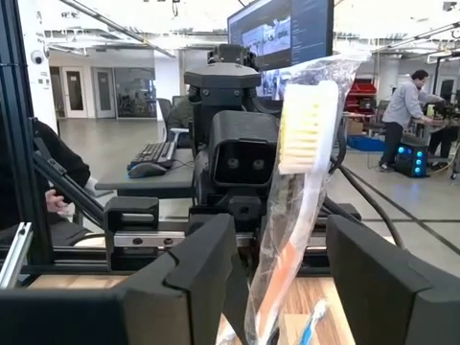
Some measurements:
In photo terms, if a rope tied to the toothbrush @ x=318, y=314 is pulled leftwards, does the toothbrush @ x=318, y=314 move toward the centre or away from the centre?
toward the centre

Suppose the toothbrush @ x=318, y=314 gets flicked horizontally so it leaves the picture as soon as possible. Does it go left or right?
right

Suppose a person claims the toothbrush @ x=318, y=314 is farther from the lens than the wrapper @ x=288, y=201. Is that person right or wrong?
right

